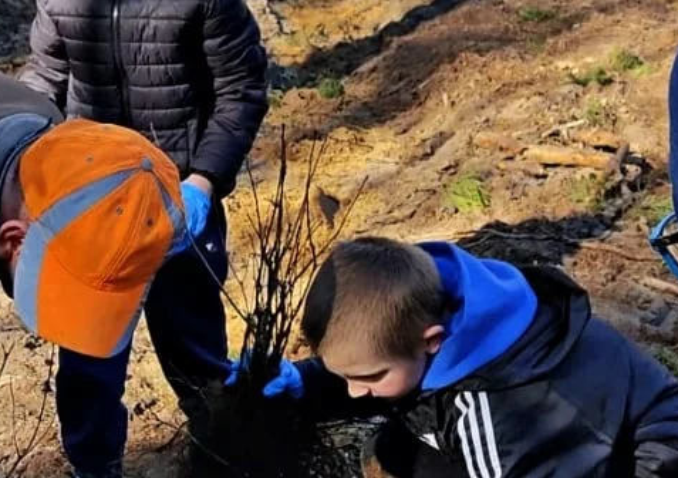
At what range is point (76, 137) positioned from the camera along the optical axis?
163cm

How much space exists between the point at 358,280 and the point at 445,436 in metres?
0.37

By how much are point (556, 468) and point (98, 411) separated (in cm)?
128

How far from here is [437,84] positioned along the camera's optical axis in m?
7.10

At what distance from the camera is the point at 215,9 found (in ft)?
9.87

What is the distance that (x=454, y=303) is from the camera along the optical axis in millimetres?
2256

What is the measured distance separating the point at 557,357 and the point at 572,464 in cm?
20

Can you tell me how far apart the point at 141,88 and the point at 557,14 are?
17.6ft

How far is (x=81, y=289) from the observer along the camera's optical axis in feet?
5.32

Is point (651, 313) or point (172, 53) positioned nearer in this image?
point (172, 53)

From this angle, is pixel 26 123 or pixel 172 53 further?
pixel 172 53

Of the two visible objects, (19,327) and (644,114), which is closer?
(19,327)

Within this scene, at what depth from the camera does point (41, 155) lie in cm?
161

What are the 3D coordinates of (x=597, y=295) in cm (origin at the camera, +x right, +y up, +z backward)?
(97, -21, -448)

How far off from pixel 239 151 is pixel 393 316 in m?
1.08

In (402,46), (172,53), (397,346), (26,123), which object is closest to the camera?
(26,123)

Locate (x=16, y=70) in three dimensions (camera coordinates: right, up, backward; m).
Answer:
(-1.91, 1.00, -6.86)

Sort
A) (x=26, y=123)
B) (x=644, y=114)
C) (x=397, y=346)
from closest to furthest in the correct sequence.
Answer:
(x=26, y=123) < (x=397, y=346) < (x=644, y=114)

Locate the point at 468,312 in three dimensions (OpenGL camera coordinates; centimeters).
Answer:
(24, -14, -223)

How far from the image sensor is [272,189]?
5908mm

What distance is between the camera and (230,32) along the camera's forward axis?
3.05m

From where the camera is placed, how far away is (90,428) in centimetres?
304

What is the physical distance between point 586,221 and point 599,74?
170cm
